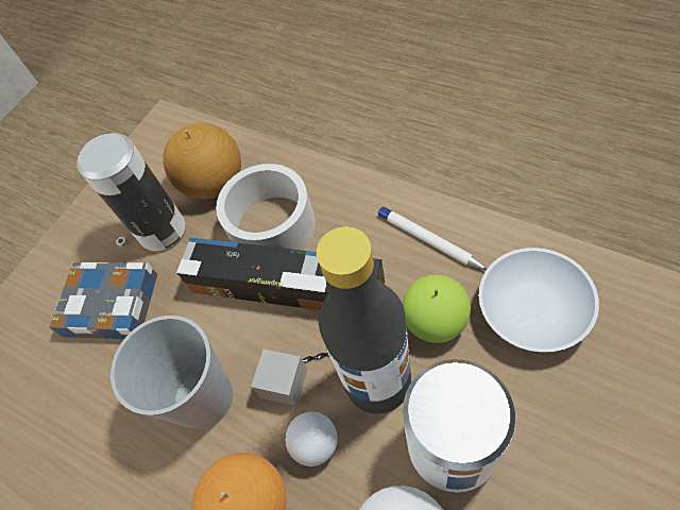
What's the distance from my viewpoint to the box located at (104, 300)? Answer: 55.9 centimeters
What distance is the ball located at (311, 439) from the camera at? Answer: 44.9 centimeters
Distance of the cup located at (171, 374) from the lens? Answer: 51.1 centimeters
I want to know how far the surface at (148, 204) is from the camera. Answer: 54.7 centimeters
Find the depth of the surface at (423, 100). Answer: 179.0 centimeters
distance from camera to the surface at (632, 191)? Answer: 152.2 centimeters
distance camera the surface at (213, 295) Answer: 57.5 centimeters
